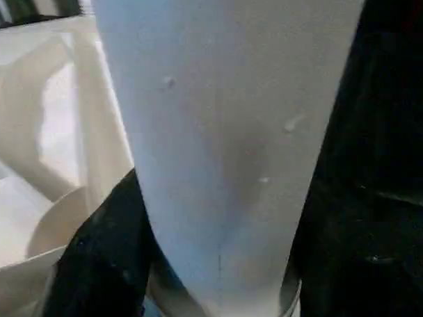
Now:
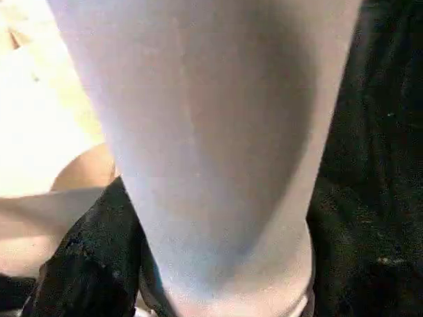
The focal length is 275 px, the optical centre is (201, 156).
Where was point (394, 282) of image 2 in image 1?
on the gripper
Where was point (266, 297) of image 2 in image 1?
out of view
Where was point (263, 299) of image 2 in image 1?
out of view
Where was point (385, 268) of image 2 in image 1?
on the gripper
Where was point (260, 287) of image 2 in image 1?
out of view
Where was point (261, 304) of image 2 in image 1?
out of view
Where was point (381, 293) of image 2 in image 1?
on the gripper
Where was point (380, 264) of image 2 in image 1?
on the gripper
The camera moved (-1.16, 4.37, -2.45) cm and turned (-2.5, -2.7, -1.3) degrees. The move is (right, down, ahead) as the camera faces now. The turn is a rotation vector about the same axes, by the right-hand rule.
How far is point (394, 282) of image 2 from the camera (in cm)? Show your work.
Same point in image 1: it moves with the camera, so can't triangulate
Estimated depth: about 5.7 cm
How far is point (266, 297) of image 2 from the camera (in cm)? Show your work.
Same point in image 1: out of view, so can't triangulate
Estimated depth: about 7.6 cm
